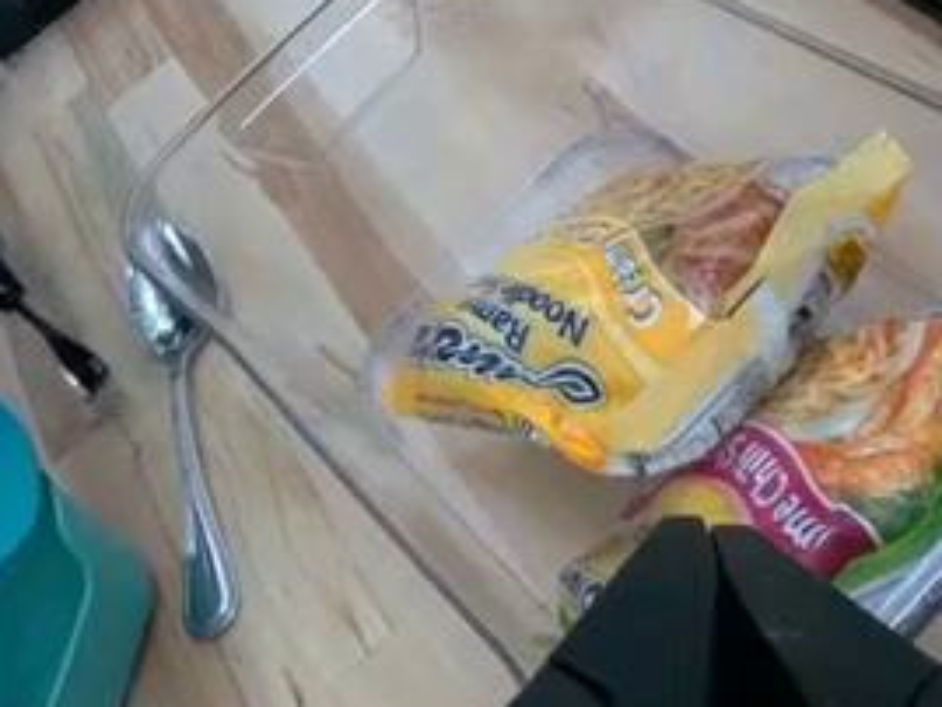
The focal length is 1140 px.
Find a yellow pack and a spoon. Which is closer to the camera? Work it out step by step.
Yellow pack: at (618, 341), depth ≈ 27.4 cm
Spoon: at (166, 323), depth ≈ 44.8 cm
Compare the depths: 27.4 < 44.8
Closer to the camera: yellow pack
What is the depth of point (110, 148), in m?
0.543
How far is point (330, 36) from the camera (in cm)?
52.2
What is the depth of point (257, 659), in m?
0.369
